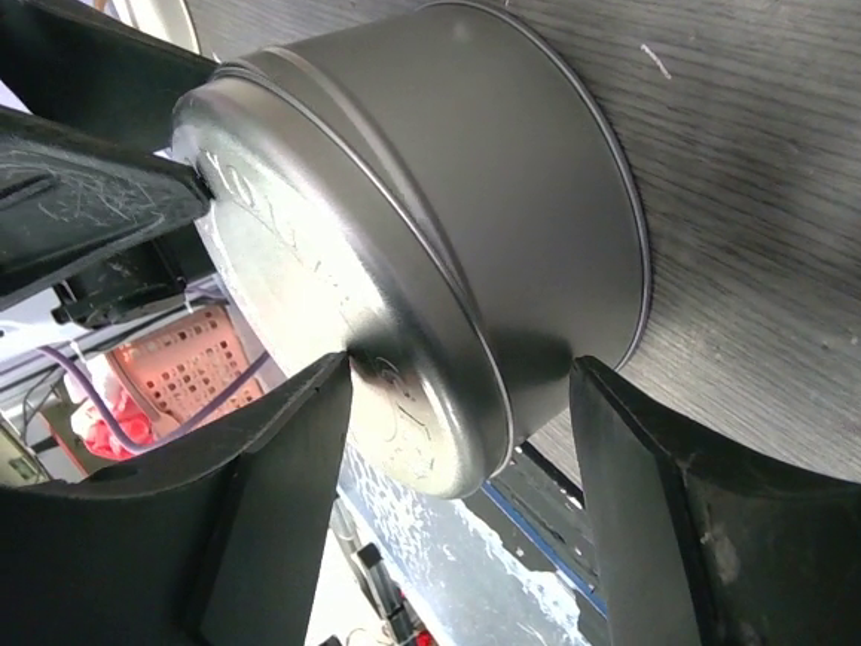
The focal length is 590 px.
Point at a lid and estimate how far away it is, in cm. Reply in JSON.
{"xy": [329, 270], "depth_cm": 12.8}
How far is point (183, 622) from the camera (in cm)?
6.8
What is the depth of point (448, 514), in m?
0.41
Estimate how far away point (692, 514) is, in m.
0.07
